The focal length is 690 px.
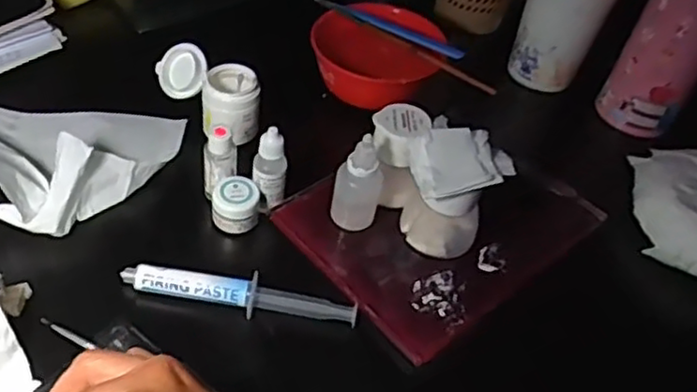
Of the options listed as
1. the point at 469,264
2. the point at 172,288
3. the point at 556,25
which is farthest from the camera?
the point at 556,25

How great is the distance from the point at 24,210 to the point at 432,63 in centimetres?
32.2

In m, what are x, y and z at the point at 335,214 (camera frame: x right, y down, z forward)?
(-0.010, 0.013, 0.484)

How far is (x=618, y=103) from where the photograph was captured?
60.1 centimetres

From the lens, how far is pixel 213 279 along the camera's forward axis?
0.43 m

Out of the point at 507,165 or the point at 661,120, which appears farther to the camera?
the point at 661,120

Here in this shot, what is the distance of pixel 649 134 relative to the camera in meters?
0.60

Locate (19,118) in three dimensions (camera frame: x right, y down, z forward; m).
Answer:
(-0.265, -0.062, 0.526)

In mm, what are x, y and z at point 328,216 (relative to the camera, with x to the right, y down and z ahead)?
(-15, 14, 488)

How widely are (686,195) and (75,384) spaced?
416 millimetres

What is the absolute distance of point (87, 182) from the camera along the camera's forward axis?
46.3cm

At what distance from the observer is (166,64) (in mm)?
533

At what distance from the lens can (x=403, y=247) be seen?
484mm

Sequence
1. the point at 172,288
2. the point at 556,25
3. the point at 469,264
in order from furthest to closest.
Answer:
the point at 556,25 > the point at 469,264 > the point at 172,288

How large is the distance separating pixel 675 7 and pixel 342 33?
0.25 m

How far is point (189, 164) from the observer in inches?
20.29

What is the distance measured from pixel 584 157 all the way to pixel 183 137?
328mm

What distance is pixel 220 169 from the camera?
481 mm

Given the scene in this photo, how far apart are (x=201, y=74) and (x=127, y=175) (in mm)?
100

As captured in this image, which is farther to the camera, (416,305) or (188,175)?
(188,175)

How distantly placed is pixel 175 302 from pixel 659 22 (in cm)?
41.2

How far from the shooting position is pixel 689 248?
49.3 cm

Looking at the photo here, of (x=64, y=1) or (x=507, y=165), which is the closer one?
(x=507, y=165)
